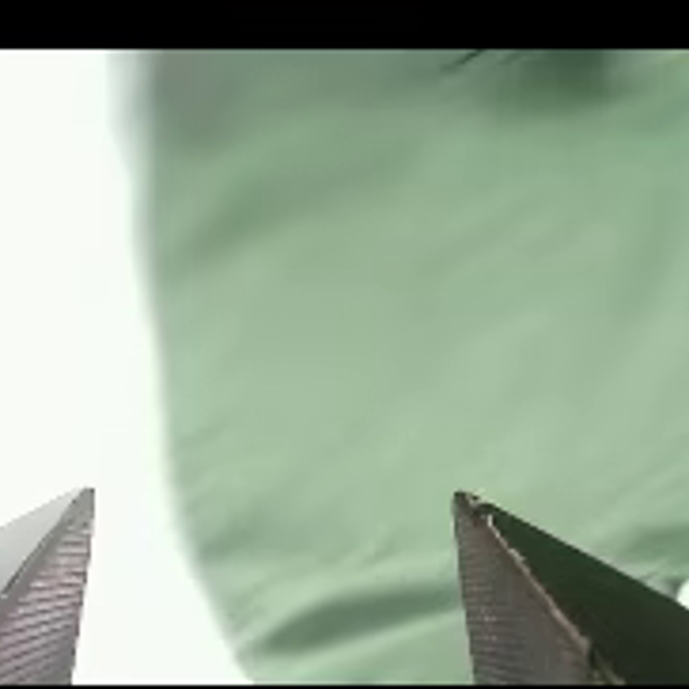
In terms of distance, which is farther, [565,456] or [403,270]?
[565,456]

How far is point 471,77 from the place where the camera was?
0.682ft

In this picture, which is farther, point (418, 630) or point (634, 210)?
point (418, 630)

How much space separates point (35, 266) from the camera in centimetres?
19.2

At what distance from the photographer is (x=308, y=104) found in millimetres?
196

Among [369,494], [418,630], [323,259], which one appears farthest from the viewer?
[418,630]

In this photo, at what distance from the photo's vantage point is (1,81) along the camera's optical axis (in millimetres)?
168

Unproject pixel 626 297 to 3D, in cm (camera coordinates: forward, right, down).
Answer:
(27.2, 8.2, -1.4)

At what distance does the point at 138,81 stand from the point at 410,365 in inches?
4.32

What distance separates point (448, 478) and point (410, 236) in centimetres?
9.4

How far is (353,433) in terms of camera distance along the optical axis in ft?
0.850

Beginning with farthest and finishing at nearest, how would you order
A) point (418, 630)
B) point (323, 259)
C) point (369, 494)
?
1. point (418, 630)
2. point (369, 494)
3. point (323, 259)

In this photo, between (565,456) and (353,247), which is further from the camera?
(565,456)

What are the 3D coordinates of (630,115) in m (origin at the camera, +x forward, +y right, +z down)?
(0.234, 0.071, -0.057)

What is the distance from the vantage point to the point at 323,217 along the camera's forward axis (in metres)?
0.214

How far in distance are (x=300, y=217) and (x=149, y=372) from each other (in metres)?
0.053

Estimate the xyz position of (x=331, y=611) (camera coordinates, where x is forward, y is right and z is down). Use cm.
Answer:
(31.0, -0.4, 9.2)

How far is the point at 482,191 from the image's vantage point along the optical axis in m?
0.227

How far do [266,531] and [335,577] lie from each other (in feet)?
0.131

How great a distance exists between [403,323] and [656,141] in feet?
0.263

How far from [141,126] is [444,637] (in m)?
0.237

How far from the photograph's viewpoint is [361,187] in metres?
0.213

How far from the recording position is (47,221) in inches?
7.39
